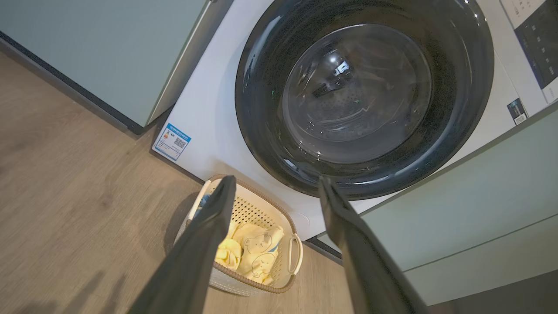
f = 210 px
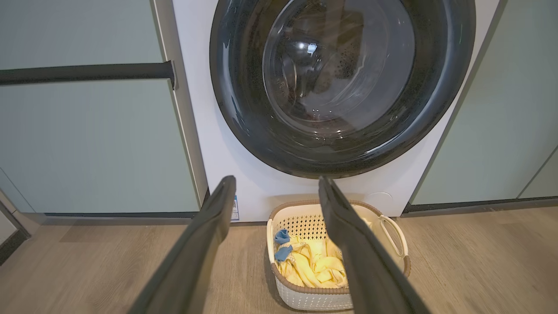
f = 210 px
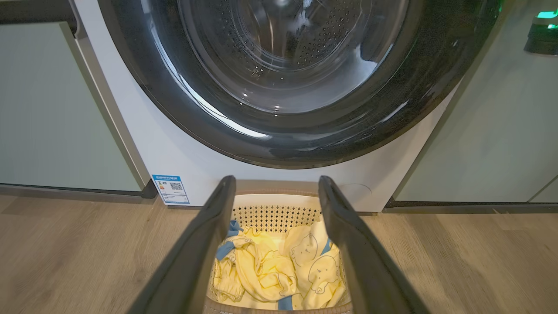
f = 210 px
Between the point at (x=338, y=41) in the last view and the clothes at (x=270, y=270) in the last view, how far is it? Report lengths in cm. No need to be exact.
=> about 44 cm
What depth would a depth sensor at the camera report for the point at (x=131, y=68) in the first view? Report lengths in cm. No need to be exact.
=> about 46 cm
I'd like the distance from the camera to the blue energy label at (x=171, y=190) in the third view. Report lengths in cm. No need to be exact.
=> about 53 cm
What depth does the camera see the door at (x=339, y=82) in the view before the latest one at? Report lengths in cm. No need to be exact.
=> about 45 cm
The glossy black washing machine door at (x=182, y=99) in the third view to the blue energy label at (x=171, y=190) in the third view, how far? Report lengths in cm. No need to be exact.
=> about 29 cm
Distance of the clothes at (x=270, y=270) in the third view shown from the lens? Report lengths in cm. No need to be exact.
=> about 43 cm
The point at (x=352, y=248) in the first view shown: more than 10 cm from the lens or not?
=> no
